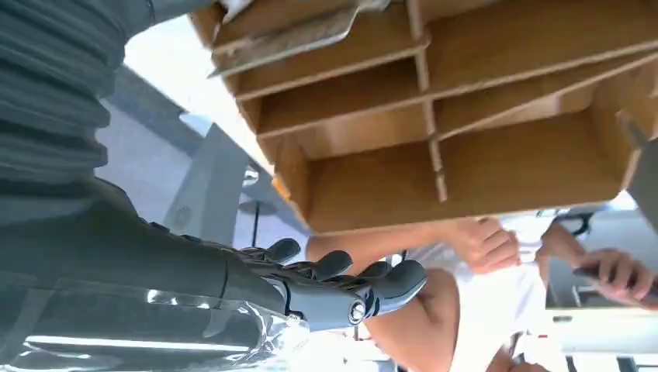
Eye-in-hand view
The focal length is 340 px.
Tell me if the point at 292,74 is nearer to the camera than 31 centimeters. Yes.
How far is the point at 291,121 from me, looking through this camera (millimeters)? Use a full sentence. The point at 291,121 is at a depth of 196 millimeters.
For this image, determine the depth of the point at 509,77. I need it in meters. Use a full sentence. The depth of the point at 509,77 is 0.160 meters.
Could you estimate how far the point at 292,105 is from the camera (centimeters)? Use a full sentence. The distance between the lens and the point at 292,105 is 20.0 centimeters.
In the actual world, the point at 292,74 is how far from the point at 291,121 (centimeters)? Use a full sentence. The vector from the point at 292,74 to the point at 291,121 has a length of 2.9 centimeters.
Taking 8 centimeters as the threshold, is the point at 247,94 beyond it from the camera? Yes.
